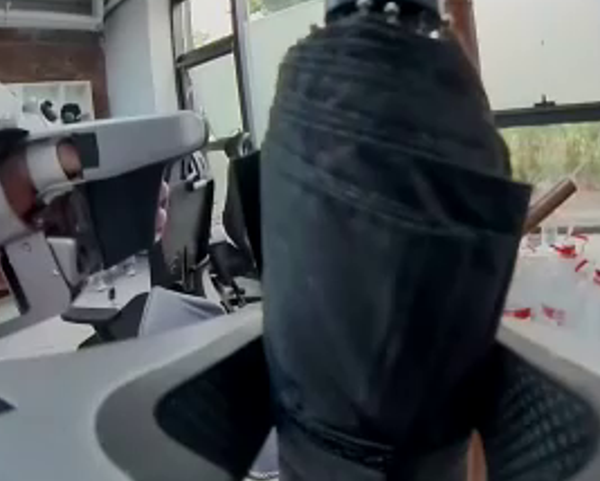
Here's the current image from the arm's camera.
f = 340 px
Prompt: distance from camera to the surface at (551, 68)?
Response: Depth: 1264 millimeters.

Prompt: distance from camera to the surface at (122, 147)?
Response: Depth: 190 millimeters.

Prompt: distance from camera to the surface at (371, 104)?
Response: Depth: 58 millimeters.

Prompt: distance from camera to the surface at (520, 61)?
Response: Depth: 1349 millimeters.

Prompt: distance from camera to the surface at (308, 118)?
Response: Depth: 63 millimeters.

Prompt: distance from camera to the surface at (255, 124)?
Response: Depth: 2684 millimeters.

